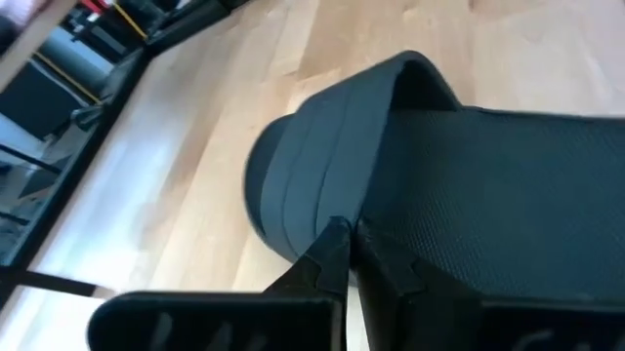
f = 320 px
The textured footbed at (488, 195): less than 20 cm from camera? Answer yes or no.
yes

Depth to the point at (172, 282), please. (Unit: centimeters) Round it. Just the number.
23

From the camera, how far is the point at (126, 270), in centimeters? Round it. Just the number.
27

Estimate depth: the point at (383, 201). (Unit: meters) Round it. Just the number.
0.15

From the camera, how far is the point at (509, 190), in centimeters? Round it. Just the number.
14

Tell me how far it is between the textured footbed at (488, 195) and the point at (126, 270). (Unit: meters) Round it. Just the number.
0.29

